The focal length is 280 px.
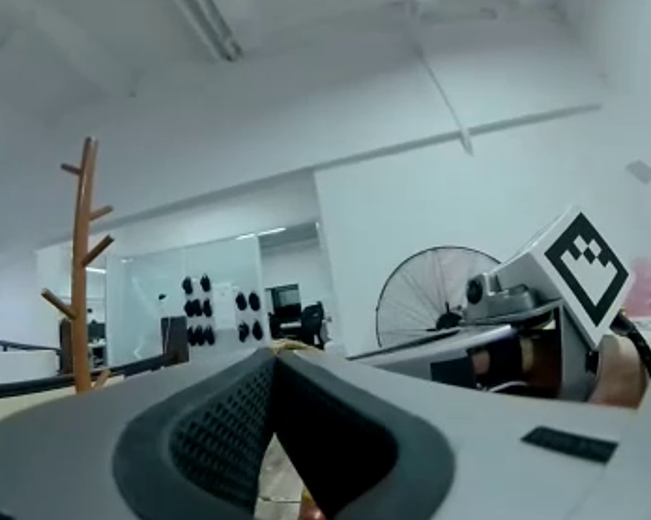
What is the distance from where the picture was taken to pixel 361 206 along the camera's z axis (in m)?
1.810

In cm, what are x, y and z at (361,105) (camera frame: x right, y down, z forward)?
(29.0, -107.6, 182.5)

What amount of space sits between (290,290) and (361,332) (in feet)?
14.043

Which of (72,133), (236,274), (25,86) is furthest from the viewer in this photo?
(236,274)

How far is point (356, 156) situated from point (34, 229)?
137.48 inches

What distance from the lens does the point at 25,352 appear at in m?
1.671

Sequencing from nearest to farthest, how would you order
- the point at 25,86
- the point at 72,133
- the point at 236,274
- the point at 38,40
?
the point at 38,40, the point at 25,86, the point at 72,133, the point at 236,274

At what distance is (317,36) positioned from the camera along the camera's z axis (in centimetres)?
190.5

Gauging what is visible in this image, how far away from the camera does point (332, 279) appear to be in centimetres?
179.8

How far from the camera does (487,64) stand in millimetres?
1715

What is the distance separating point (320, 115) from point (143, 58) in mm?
1876

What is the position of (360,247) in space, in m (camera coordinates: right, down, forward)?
(0.217, -0.074, 1.792)

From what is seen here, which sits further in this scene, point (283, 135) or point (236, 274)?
point (236, 274)

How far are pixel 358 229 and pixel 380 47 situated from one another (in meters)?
1.461

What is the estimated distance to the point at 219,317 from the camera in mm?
3930

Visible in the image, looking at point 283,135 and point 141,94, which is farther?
point 141,94

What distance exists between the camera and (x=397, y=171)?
1.796 metres

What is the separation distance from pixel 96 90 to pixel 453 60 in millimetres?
3430

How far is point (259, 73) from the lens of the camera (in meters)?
1.965

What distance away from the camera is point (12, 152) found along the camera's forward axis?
215.7 centimetres

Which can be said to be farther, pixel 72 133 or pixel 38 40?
pixel 72 133

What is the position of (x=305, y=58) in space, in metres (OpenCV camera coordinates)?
(-0.105, -1.610, 1.923)

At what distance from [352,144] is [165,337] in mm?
1951
